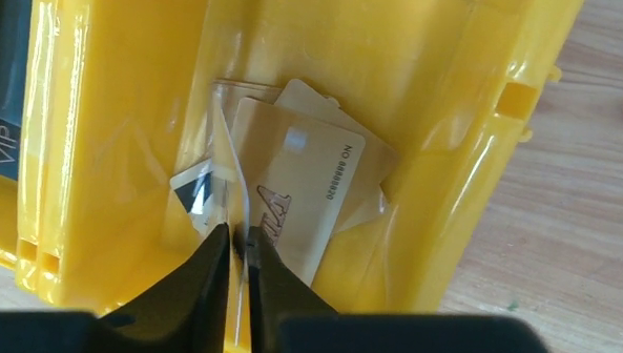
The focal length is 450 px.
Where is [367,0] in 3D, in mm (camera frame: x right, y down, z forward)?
(20, -66, 173)

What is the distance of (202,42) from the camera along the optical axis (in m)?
0.184

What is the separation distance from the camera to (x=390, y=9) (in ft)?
0.569

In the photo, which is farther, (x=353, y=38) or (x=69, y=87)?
(x=353, y=38)

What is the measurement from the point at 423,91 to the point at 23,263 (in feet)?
0.515

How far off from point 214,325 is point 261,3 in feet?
0.406

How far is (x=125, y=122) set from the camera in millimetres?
146

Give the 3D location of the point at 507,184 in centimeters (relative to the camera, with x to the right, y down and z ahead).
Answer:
(7.7, 0.3, 18.9)

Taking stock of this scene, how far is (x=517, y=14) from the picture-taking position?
10.5cm

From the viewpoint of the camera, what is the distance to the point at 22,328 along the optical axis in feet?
0.102

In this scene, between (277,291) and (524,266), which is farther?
(524,266)

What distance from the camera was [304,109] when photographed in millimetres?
184

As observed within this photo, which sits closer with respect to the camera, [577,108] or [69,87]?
[69,87]

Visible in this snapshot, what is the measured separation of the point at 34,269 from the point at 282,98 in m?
0.110

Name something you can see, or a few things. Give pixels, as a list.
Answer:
- thin credit card [234,175]

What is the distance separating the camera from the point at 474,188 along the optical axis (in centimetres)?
11.4

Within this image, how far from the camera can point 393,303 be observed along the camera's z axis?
0.133 meters

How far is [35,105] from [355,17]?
11.7cm
